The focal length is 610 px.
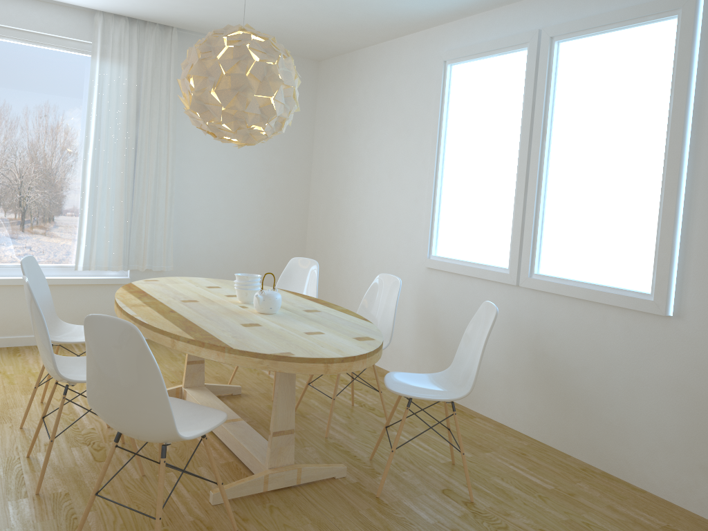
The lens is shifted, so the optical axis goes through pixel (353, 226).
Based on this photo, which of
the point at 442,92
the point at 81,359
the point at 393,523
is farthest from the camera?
the point at 442,92

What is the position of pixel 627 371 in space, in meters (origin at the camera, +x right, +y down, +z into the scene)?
(1.43, 0.76, 3.20)

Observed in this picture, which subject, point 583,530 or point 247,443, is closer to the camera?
point 583,530

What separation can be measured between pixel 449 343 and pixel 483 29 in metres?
2.20

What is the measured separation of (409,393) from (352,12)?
2.82 meters

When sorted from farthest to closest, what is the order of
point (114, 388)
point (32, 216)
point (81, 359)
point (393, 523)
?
point (32, 216) > point (81, 359) > point (393, 523) > point (114, 388)

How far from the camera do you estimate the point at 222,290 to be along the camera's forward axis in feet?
12.5

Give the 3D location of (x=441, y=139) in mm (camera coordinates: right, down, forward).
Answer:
(638, -639, 4465)

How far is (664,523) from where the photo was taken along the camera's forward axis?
9.08 feet

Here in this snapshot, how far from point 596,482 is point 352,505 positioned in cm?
132

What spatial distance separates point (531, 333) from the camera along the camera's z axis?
3.74m

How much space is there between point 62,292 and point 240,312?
256cm

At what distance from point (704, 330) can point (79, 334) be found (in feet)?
10.9

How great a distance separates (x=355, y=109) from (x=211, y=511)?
12.3 ft

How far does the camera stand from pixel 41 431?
3.25 metres

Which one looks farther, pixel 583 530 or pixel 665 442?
pixel 665 442

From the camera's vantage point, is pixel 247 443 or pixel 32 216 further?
pixel 32 216

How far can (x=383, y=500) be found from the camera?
2.77 metres

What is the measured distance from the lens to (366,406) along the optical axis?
4031mm

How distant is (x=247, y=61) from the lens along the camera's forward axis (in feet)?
9.78

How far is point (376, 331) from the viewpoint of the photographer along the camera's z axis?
295 centimetres

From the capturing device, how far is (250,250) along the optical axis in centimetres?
585

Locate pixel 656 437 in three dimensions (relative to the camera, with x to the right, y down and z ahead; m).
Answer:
(1.51, 1.05, 3.05)
